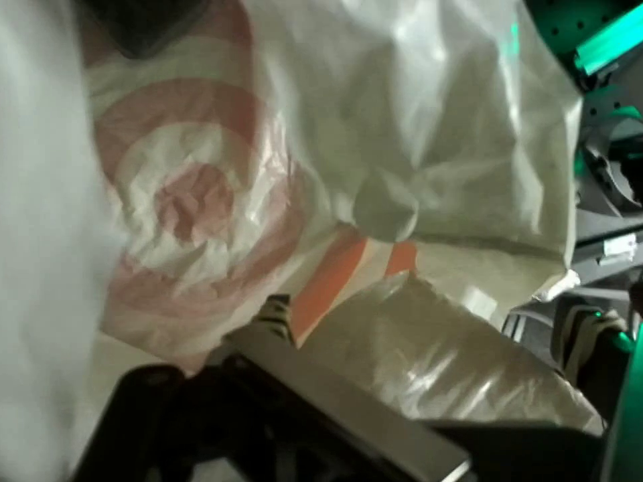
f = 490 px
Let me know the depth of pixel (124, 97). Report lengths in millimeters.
259

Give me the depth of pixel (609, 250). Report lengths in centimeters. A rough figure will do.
47

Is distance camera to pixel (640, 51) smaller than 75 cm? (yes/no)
Yes

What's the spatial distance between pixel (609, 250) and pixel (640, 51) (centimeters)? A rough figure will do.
22

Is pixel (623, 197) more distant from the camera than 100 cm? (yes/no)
No

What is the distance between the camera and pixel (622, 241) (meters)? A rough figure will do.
0.47

